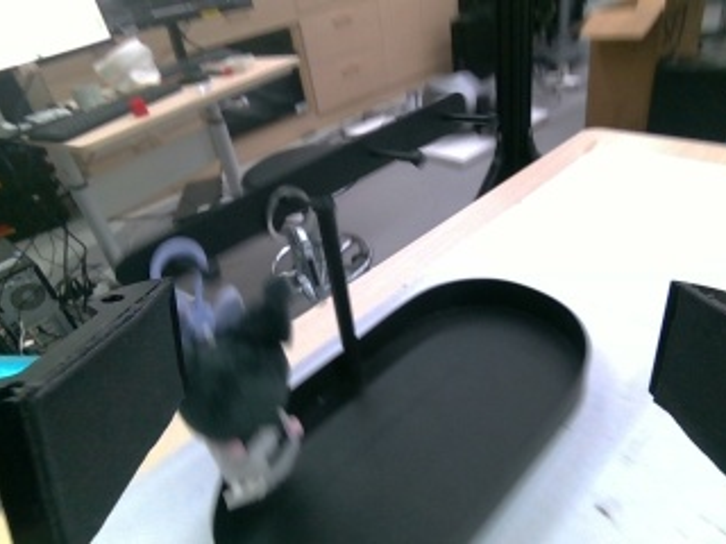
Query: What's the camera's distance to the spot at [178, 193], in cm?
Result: The range from the camera to the spot at [178, 193] is 251 centimetres.
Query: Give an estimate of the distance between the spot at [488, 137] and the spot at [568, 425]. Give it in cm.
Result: The vector from the spot at [488, 137] to the spot at [568, 425] has a length of 224 centimetres.
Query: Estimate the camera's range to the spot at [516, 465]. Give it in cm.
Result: From the look of it, the spot at [516, 465] is 28 centimetres from the camera.
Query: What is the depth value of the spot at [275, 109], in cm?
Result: The depth of the spot at [275, 109] is 285 centimetres.
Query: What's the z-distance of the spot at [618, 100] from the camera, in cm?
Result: The camera depth at the spot at [618, 100] is 217 centimetres.
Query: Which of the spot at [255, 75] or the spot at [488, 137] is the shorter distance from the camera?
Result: The nearer to the camera, of the spot at [255, 75] and the spot at [488, 137], is the spot at [255, 75].
